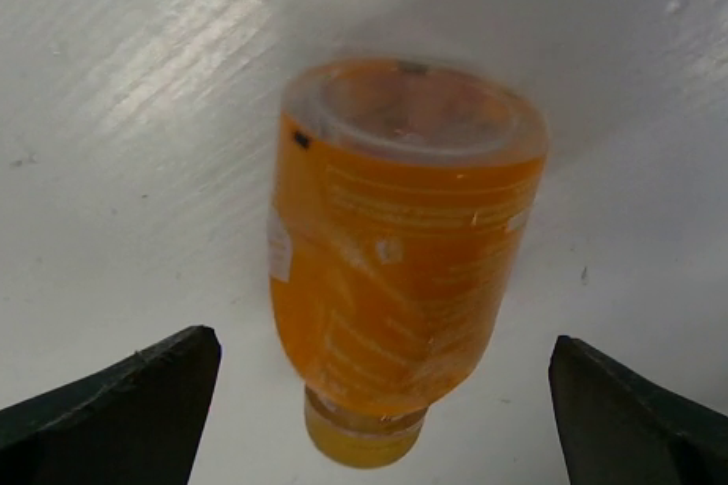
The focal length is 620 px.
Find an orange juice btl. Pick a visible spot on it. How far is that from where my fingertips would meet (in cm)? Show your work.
Where the fingertips would meet: pixel (381, 343), depth: about 14.9 cm
Orange juice btl: pixel (399, 260), depth: about 13.6 cm
Forward = object depth - fingertip depth = 13.6 - 14.9 = -1.3 cm
Right of the fingertips: about 0.4 cm
Down from the fingertips: about -1.9 cm
Straight-line distance = sqrt(forward^2 + right^2 + down^2) = sqrt((-1.3)^2 + 0.4^2 + (-1.9)^2) = 2.3 cm
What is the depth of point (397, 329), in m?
0.145
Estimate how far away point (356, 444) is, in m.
0.177
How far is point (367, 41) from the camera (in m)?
0.163
